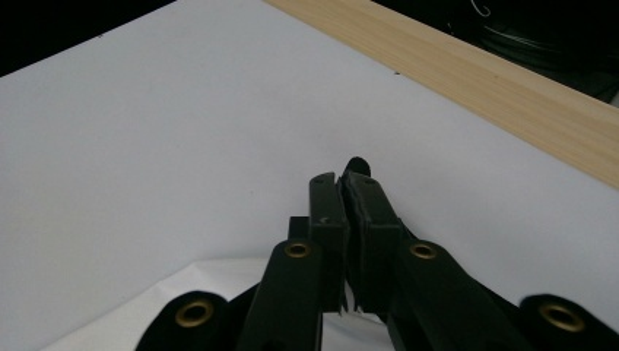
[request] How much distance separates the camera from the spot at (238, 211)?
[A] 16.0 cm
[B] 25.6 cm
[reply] [A]
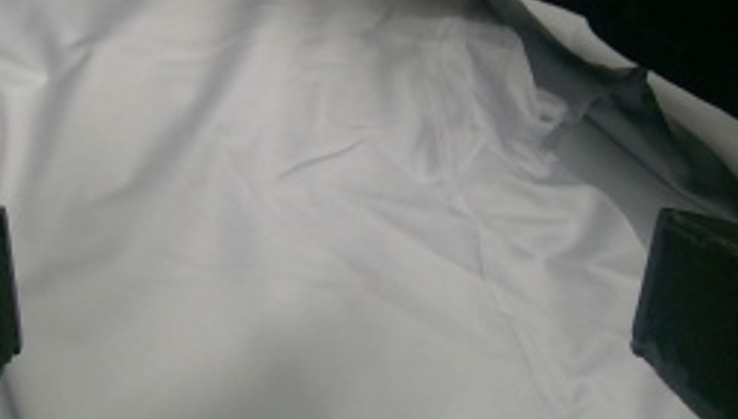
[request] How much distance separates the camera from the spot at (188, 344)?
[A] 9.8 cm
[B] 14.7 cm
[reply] [B]
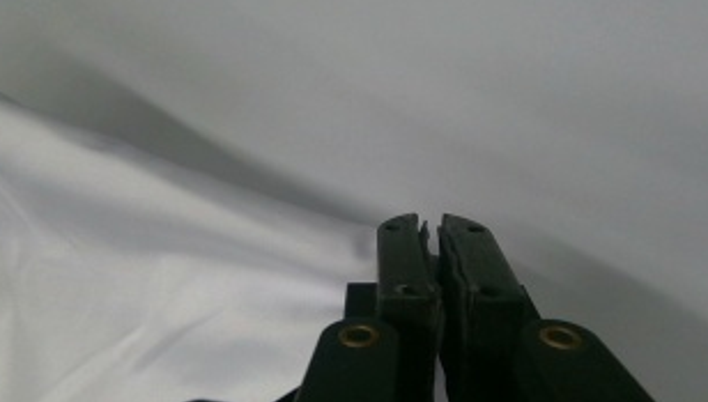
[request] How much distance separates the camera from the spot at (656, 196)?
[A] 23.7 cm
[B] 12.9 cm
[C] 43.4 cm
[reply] [B]
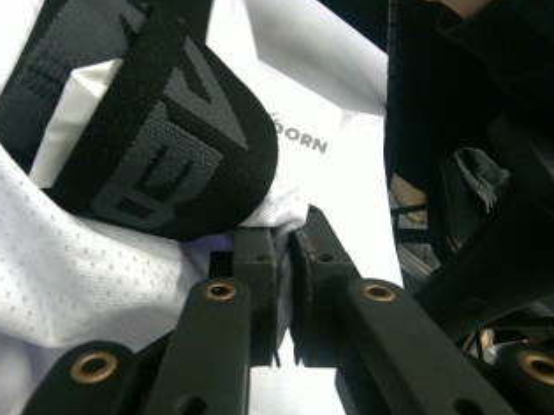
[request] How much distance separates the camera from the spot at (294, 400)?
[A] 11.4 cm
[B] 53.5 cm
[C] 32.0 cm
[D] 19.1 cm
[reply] [A]
